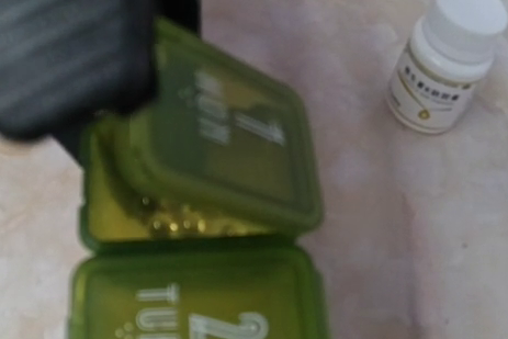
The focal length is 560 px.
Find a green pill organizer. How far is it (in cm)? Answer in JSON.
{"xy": [213, 161], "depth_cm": 8.2}
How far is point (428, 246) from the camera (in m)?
0.201
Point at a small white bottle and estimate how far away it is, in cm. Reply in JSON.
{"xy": [447, 57], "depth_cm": 19.5}
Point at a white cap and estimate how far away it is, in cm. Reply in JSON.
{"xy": [466, 19], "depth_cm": 18.3}
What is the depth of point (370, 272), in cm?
19.4
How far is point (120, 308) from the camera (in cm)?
8.2
